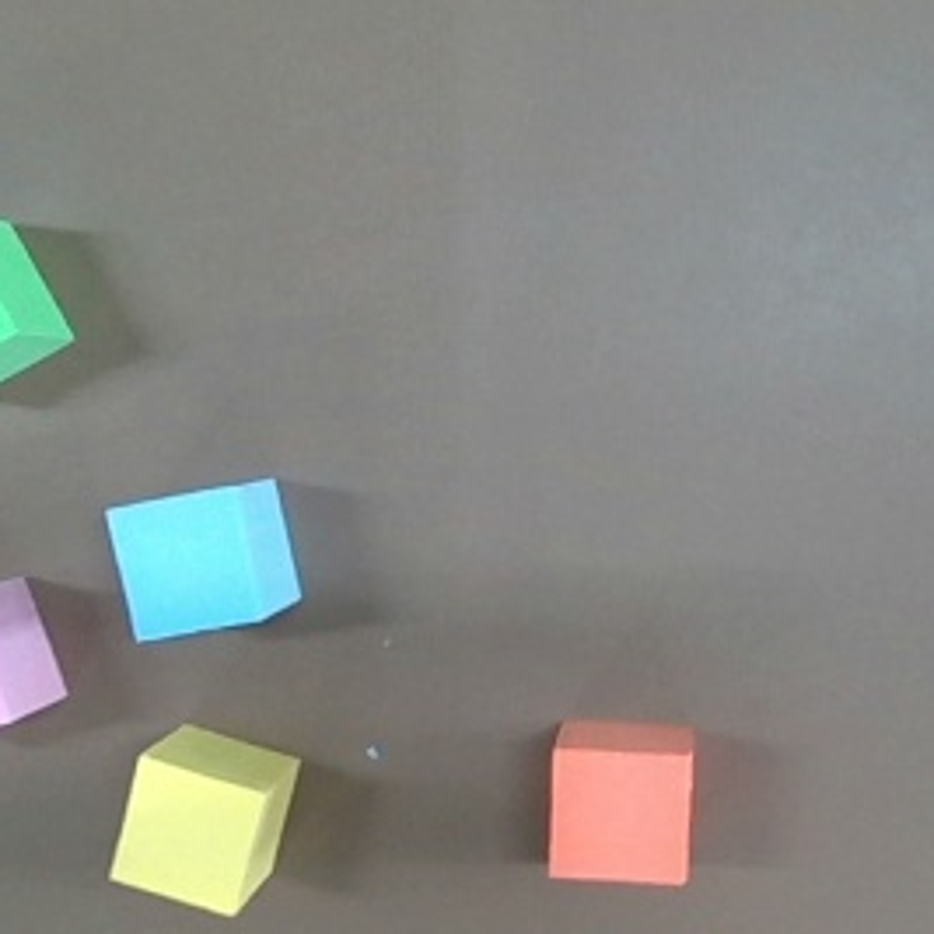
Would turning the camera right reduce the error in centring the orange block at pixel (617, 774)?
=> yes
Suppose the orange block at pixel (617, 774) is pushed on its right side, camera view. Does it slide toward the blue block at pixel (204, 557)?
=> yes
